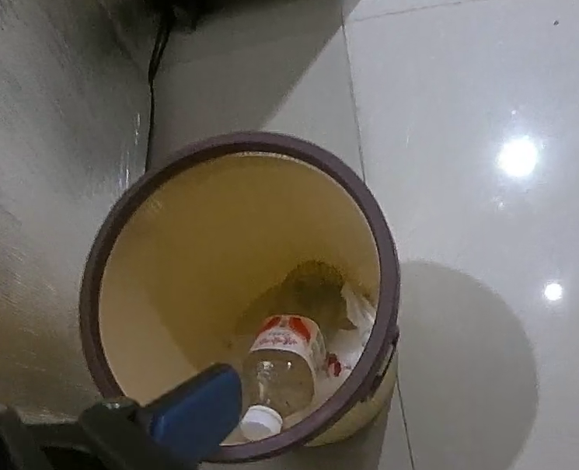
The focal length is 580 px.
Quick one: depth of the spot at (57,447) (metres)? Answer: 0.085 metres.
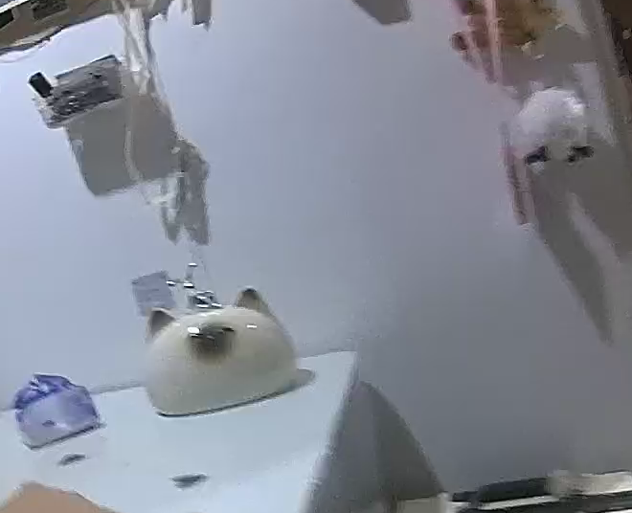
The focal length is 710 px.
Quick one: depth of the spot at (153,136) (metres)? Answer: 0.970 metres.
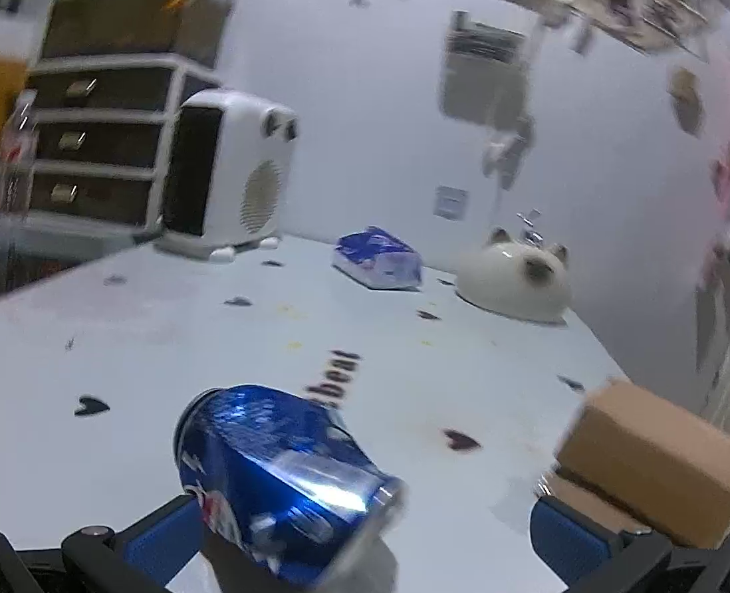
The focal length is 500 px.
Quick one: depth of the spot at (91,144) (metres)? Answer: 0.707 metres.
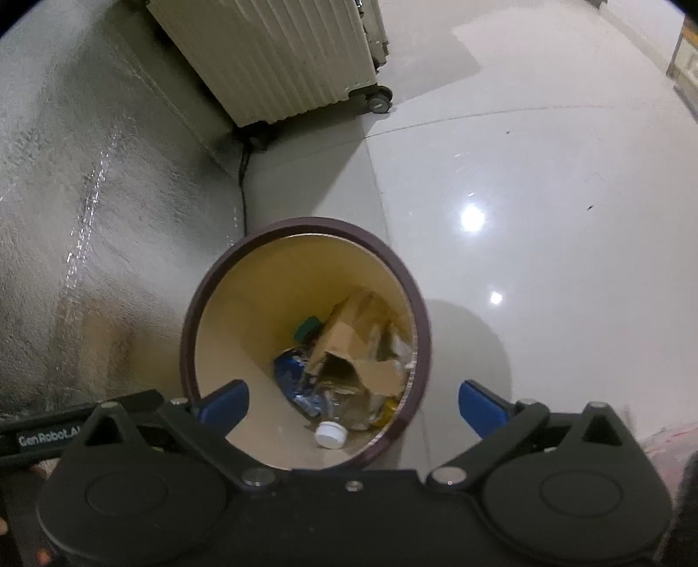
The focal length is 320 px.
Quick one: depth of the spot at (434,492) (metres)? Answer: 0.052 metres.
